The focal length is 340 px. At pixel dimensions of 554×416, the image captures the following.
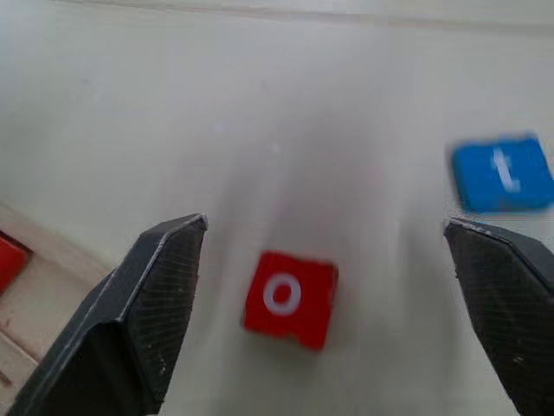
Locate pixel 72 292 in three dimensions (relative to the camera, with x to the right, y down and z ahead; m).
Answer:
(-0.085, 0.036, 0.143)

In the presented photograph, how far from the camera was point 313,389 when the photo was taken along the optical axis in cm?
11.0

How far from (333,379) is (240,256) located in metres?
0.056

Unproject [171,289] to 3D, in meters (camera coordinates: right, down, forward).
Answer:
(-0.023, 0.018, 0.076)

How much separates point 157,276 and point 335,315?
0.238 ft

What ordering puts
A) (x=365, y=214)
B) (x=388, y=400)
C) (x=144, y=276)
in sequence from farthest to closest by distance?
1. (x=365, y=214)
2. (x=388, y=400)
3. (x=144, y=276)

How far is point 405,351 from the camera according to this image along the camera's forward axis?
0.109 meters

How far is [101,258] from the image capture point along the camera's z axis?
0.489ft

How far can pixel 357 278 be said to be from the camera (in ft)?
0.413

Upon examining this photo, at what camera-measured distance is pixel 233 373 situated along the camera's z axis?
0.113 m

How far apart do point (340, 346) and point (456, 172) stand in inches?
3.28

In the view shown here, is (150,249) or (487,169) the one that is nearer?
(150,249)

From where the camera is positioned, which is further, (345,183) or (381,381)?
(345,183)

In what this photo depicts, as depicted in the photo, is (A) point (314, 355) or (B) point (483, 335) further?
(A) point (314, 355)

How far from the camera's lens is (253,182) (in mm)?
157

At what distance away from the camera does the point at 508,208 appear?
0.418 ft

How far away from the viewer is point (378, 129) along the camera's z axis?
0.522 feet

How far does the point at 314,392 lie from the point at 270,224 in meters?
0.064

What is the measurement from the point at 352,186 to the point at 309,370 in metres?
0.075

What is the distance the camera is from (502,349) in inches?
2.84

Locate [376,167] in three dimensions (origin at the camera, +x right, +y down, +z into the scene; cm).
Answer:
(4.5, -1.7, 15.0)

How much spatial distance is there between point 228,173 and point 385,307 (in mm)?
90

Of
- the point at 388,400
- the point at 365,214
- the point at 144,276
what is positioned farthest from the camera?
the point at 365,214
